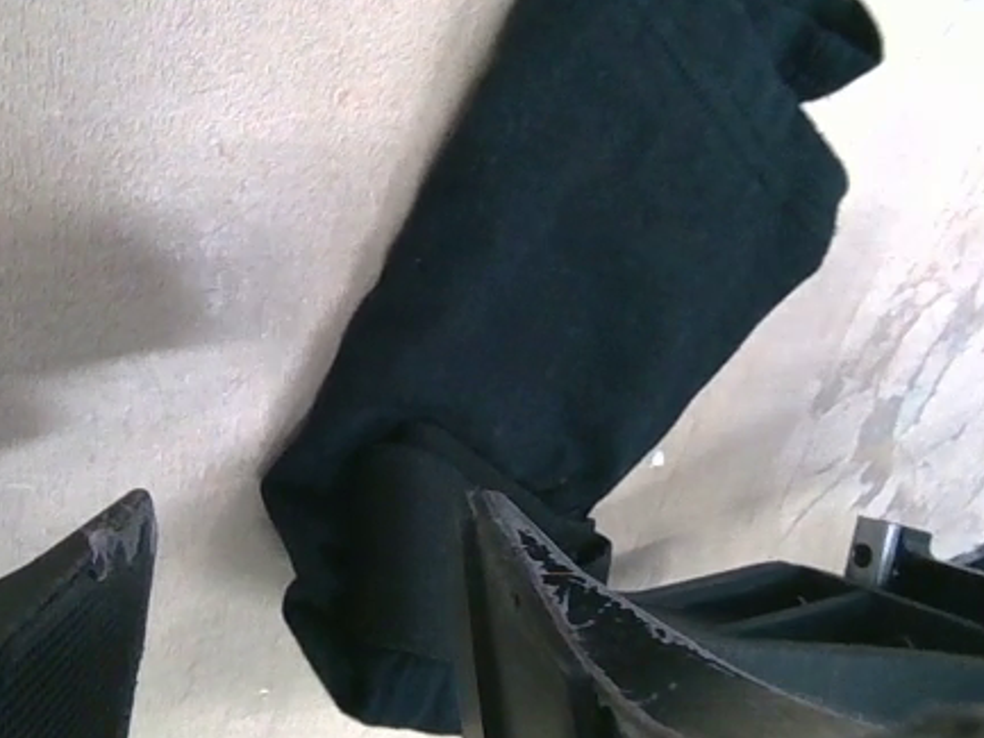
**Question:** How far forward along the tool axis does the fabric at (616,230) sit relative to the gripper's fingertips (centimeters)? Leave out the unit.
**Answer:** 7.8

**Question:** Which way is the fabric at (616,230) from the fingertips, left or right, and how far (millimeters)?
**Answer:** right 60

